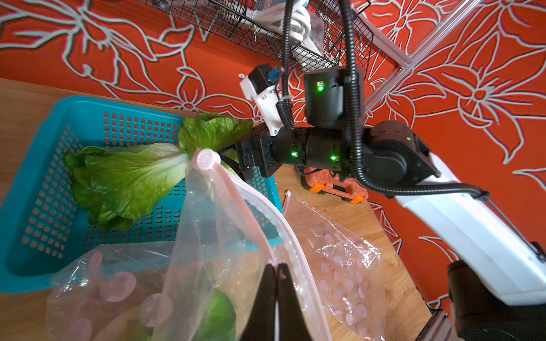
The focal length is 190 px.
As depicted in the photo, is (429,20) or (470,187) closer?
(470,187)

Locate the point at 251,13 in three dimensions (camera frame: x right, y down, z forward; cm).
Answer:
(-4.1, -23.3, 31.4)

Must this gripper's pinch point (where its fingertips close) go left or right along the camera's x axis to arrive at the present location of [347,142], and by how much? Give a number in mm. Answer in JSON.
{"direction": "right", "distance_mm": 78}

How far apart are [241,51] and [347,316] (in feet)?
2.161

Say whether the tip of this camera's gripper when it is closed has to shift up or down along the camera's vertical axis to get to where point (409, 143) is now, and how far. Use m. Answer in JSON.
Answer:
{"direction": "up", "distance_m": 0.070}

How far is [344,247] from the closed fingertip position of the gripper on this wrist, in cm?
54.5

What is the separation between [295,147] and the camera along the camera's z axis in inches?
10.03

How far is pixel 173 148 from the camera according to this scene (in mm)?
372

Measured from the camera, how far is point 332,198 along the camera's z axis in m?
0.668

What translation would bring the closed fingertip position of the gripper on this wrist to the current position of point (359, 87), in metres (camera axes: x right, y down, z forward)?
(0.080, -0.120, 0.089)

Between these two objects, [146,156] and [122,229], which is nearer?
[122,229]

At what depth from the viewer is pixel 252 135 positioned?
0.275 metres

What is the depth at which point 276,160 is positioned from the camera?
0.906 feet

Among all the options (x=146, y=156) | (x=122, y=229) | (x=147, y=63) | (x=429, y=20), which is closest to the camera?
(x=122, y=229)

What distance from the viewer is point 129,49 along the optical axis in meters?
0.401

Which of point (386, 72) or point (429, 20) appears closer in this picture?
point (429, 20)

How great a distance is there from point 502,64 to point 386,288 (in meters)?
0.689

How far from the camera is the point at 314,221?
1.848ft

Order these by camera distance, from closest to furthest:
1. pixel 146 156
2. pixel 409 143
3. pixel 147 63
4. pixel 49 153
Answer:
pixel 409 143 → pixel 49 153 → pixel 146 156 → pixel 147 63

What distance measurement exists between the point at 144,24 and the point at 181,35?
2.65 inches

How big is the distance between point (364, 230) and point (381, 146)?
55.0 centimetres

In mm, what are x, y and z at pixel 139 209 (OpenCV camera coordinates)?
(-195, 59, 273)

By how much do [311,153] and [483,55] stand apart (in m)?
0.729

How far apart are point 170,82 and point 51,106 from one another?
0.224 meters

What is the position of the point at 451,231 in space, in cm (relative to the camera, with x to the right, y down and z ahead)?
(18.2, 6.5, 19.8)

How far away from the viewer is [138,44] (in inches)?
15.78

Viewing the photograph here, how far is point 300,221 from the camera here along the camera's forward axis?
21.13 inches
